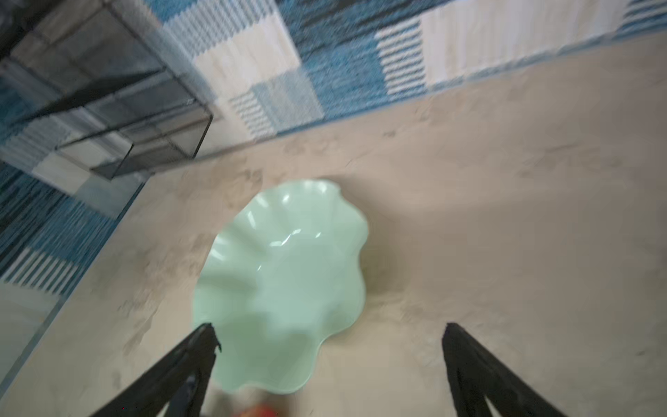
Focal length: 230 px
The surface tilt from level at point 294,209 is 53 deg.
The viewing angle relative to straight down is 41 deg.
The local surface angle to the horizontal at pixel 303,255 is 5 deg.
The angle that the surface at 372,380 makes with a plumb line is 90 deg.
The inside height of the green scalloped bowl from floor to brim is 2.3 in.
